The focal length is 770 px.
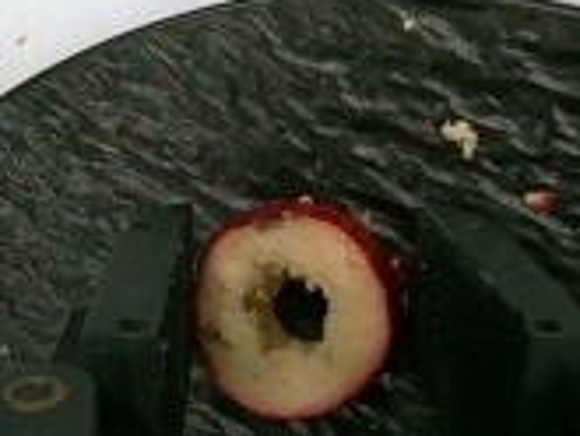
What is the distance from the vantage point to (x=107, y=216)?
4.75 inches

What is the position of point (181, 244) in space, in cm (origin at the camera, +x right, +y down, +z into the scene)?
(-1.3, 0.3, 8.9)

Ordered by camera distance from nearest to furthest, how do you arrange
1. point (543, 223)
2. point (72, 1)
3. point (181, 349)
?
point (181, 349) → point (543, 223) → point (72, 1)

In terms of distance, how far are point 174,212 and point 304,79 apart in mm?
28

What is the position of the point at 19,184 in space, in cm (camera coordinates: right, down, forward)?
(-4.4, -0.5, 12.1)

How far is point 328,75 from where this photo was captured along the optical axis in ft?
0.374

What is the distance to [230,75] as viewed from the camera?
11.6 cm

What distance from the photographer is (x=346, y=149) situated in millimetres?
115

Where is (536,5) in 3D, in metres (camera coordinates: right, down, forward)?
(0.034, -0.029, 0.107)

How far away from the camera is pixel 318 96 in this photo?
0.115 meters

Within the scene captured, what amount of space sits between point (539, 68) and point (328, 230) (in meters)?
0.039

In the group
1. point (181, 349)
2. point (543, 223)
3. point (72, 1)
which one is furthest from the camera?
point (72, 1)

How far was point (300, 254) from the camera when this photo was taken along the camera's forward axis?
0.317 feet

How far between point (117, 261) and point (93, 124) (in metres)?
0.041

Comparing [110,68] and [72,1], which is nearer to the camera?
[110,68]

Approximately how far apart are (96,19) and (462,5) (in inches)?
2.86

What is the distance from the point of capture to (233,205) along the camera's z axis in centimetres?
11.8

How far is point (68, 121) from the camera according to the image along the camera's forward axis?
0.392ft

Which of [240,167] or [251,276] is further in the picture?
[240,167]

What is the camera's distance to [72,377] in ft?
0.227

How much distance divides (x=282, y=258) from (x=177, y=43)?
0.041m

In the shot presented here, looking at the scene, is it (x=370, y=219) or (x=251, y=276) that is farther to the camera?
(x=370, y=219)
